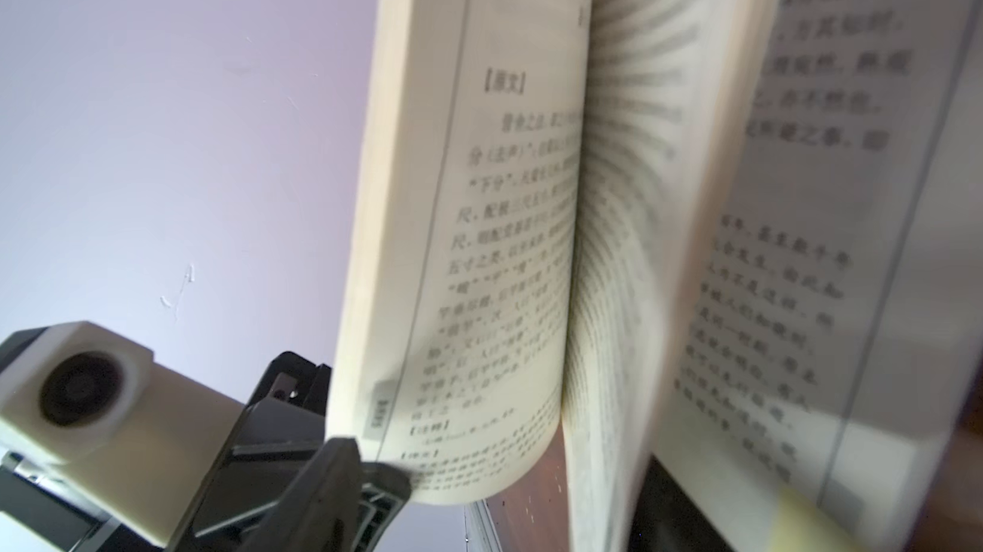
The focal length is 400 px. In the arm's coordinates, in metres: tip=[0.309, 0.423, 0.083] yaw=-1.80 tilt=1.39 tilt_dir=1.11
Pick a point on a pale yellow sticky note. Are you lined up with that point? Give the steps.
Pale yellow sticky note: pixel (812, 546)
Where the gripper would land, going straight down: (734, 413)
Gap right in the image ≈ 0.023 m
Gap up in the image ≈ -0.014 m
Image right, in the arm's axes = (cos(yaw), sin(yaw)) = (cos(-1.80), sin(-1.80)) = (-0.227, -0.974)
Image up, in the arm's axes = (-sin(yaw), cos(yaw)) = (0.974, -0.227)
Move = gap right × image right + gap up × image up = 0.023 × (-0.227, -0.974) + (-0.014) × (0.974, -0.227) = (-0.019, -0.019) m
Target = tip + move = (0.309, 0.423) + (-0.019, -0.019) = (0.290, 0.404) m
Distance to move = √((-0.019)² + (-0.019)²) = 0.027 m
Lined up (within 0.02 m)? 0.027 ≥ 0.02, so no
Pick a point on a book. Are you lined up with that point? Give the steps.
Book: pixel (757, 172)
Where the gripper would land, going straight down: (734, 413)
Gap right in the image ≈ -0.004 m
Gap up in the image ≈ 0.060 m
Image right, in the arm's axes = (cos(yaw), sin(yaw)) = (cos(-1.80), sin(-1.80)) = (-0.227, -0.974)
Image up, in the arm's axes = (-sin(yaw), cos(yaw)) = (0.974, -0.227)
Move = gap right × image right + gap up × image up = -0.004 × (-0.227, -0.974) + 0.060 × (0.974, -0.227) = (0.059, -0.010) m
Target = tip + move = (0.309, 0.423) + (0.059, -0.010) = (0.368, 0.413) m
Distance to move = √(0.059² + (-0.010)²) = 0.060 m
Lined up (within 0.02 m)? 0.060 ≥ 0.02, so no
